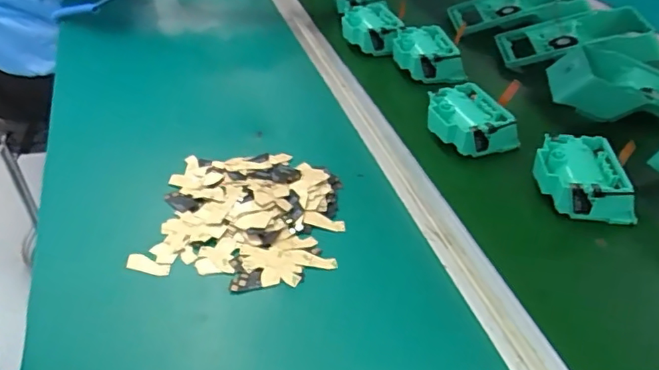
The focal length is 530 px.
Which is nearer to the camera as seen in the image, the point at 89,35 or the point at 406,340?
the point at 406,340

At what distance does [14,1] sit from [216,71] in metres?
0.40

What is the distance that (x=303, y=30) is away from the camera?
2.383ft

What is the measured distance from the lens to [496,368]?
0.35 metres

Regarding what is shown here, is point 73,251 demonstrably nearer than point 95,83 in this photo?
Yes

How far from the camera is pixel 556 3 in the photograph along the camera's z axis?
707 mm

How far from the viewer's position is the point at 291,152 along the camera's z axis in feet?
1.69

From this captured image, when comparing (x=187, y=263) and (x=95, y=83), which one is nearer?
(x=187, y=263)

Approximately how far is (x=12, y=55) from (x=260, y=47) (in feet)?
1.54

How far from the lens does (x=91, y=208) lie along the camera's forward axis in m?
0.46

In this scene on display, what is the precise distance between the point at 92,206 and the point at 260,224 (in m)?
0.16

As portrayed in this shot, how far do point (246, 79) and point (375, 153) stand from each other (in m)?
0.21

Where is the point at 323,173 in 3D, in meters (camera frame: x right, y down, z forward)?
(-0.005, -0.010, 0.487)

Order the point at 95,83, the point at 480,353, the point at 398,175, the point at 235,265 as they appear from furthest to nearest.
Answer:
1. the point at 95,83
2. the point at 398,175
3. the point at 235,265
4. the point at 480,353

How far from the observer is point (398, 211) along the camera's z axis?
1.492 ft

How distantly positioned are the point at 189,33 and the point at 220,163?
30.7 centimetres

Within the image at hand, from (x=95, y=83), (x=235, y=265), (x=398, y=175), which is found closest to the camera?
(x=235, y=265)

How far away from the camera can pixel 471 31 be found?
0.74 metres

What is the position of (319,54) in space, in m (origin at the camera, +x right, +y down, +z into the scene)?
(-0.012, -0.166, 0.677)

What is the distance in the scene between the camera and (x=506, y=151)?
53.0 centimetres

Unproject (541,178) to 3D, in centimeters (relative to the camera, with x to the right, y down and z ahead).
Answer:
(18.1, -0.5, 45.5)

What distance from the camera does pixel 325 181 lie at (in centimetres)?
47.2

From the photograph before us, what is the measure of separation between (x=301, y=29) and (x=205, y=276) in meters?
0.43
